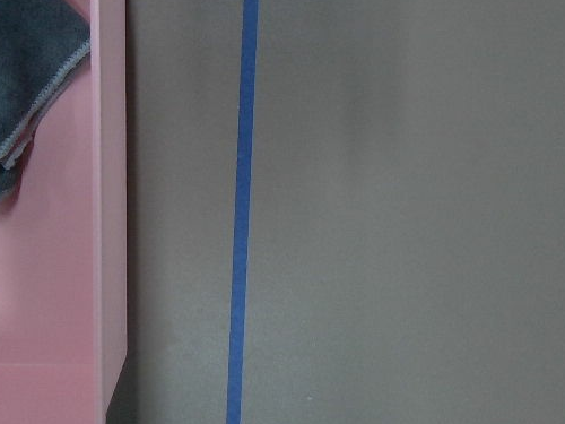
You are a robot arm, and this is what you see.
the spot at pixel (245, 364) further than 0.2 m from cam -> Yes.
Work out how far the spot at pixel (254, 375) is from the spot at pixel (192, 209). [m] No need to be exact. -> 0.13 m.
how far the spot at pixel (440, 310) from the spot at pixel (537, 405)
[m] No need to be exact. -> 0.10 m.
